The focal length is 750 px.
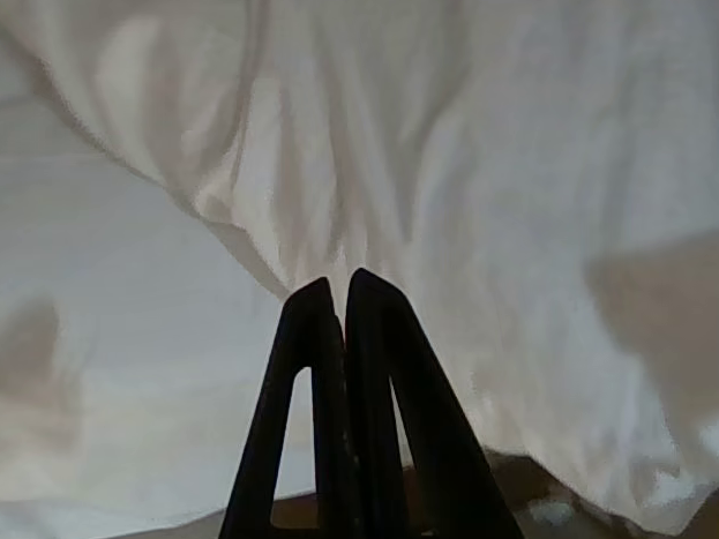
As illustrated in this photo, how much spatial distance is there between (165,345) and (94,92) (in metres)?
0.145

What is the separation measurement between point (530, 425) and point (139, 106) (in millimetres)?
257

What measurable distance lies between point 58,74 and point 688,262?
339 mm

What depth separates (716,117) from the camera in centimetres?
41.0

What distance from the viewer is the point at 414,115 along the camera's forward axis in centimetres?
36.0

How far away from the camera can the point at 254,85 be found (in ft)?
1.217

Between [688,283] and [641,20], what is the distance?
0.453 feet

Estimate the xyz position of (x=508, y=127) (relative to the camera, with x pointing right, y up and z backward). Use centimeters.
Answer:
(6.8, 6.5, -36.3)

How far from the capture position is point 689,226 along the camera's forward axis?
37.0cm

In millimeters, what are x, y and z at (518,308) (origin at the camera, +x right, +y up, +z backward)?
(70, -18, -342)

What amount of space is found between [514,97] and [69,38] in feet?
0.759

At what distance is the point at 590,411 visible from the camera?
0.335 m

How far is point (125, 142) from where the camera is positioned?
422 millimetres

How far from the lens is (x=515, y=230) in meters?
0.350

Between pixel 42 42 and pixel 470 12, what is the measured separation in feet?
0.750

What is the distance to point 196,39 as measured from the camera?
378 mm

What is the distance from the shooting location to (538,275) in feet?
1.131

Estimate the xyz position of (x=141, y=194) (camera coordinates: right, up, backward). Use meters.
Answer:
(-0.127, 0.044, -0.433)
